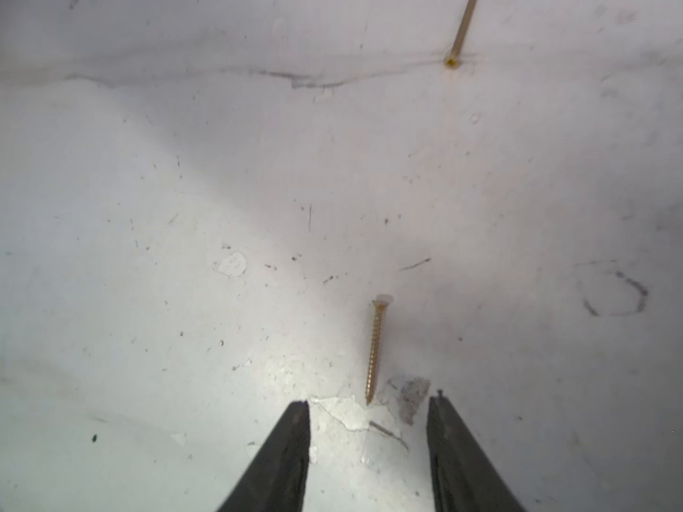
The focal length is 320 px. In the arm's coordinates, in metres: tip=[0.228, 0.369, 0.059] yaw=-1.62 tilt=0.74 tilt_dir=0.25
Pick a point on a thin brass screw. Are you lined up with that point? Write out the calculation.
Thin brass screw: at (453, 61)
Going straight down, the gripper lands at: (386, 386)
Offset right in the picture ≈ 0.035 m
Offset up in the picture ≈ 0.134 m
Picture right, in the arm's axes = (cos(yaw), sin(yaw)) = (cos(-1.62), sin(-1.62)) = (-0.049, -0.999)
Picture up, in the arm's axes = (-sin(yaw), cos(yaw)) = (0.999, -0.049)
Move = offset right × picture right + offset up × picture up = 0.035 × (-0.049, -0.999) + 0.134 × (0.999, -0.049) = (0.132, -0.042) m
New position = tip + move = (0.228, 0.369) + (0.132, -0.042) = (0.360, 0.327) m
Length of the move = √(0.132² + (-0.042)²) = 0.139 m
Lined up (within 0.02 m)? 0.139 ≥ 0.02, so no
